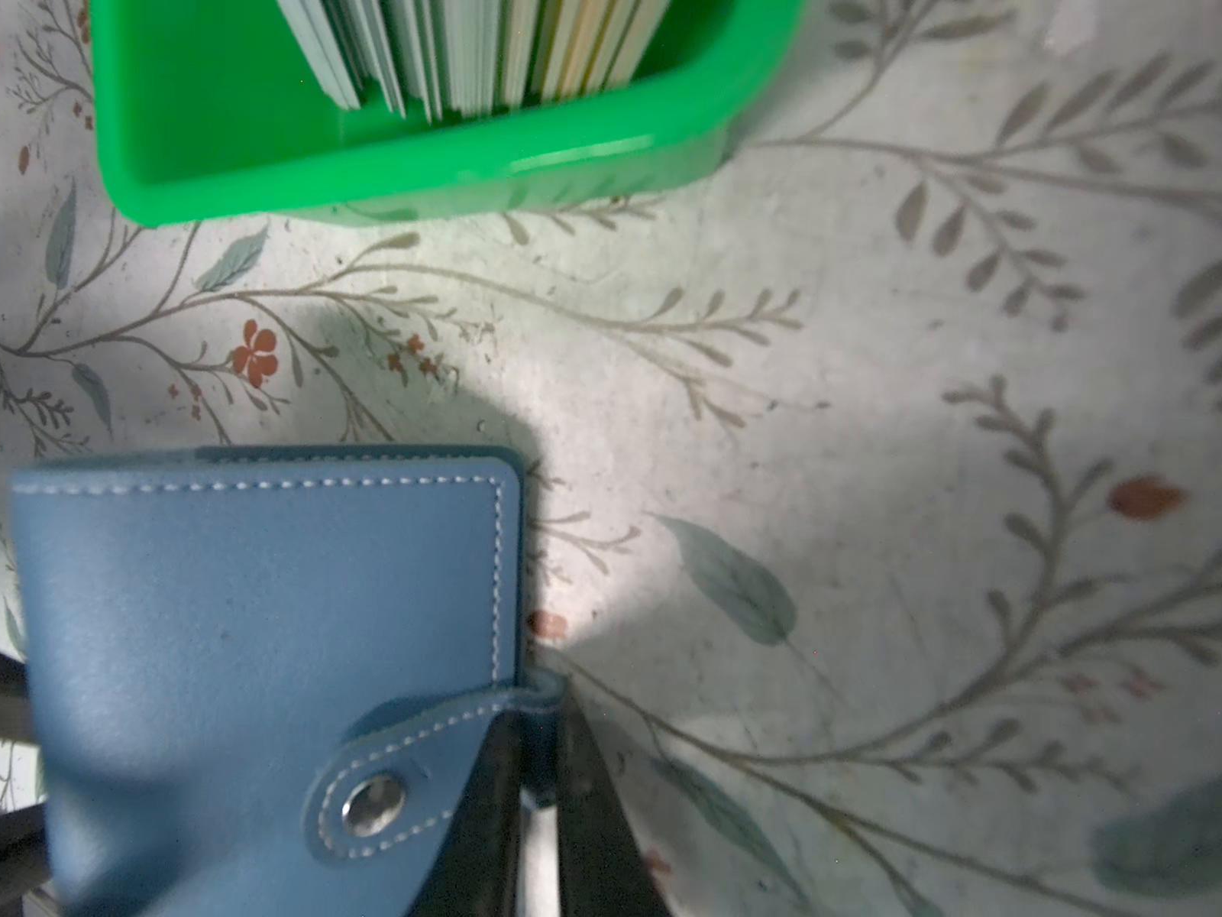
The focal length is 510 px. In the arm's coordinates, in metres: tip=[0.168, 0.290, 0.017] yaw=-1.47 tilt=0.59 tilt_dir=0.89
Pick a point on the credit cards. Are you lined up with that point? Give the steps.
Credit cards: pixel (469, 48)
Going straight down, the gripper lands at: (536, 741)
Offset right in the image ~ -0.002 m
Offset up in the image ~ 0.104 m
Image right, in the arm's axes = (cos(yaw), sin(yaw)) = (cos(-1.47), sin(-1.47)) = (0.101, -0.995)
Image up, in the arm's axes = (-sin(yaw), cos(yaw)) = (0.995, 0.101)
Move = offset right * image right + offset up * image up = -0.002 * (0.101, -0.995) + 0.104 * (0.995, 0.101) = (0.103, 0.012) m
Goal = tip + move = (0.168, 0.290) + (0.103, 0.012) = (0.271, 0.302) m
Length of the move = sqrt(0.103**2 + 0.012**2) = 0.104 m
Lined up (within 0.02 m)? 0.104 >= 0.02, so no
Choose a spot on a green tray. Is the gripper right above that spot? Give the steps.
Green tray: pixel (390, 182)
Going straight down, the gripper lands at: (536, 741)
Offset right in the image ~ -0.002 m
Offset up in the image ~ 0.081 m
Image right, in the arm's axes = (cos(yaw), sin(yaw)) = (cos(-1.47), sin(-1.47)) = (0.101, -0.995)
Image up, in the arm's axes = (-sin(yaw), cos(yaw)) = (0.995, 0.101)
Move = offset right * image right + offset up * image up = -0.002 * (0.101, -0.995) + 0.081 * (0.995, 0.101) = (0.080, 0.010) m
Goal = tip + move = (0.168, 0.290) + (0.080, 0.010) = (0.248, 0.300) m
Length of the move = sqrt(0.080**2 + 0.010**2) = 0.081 m
Lined up (within 0.02 m)? 0.081 >= 0.02, so no
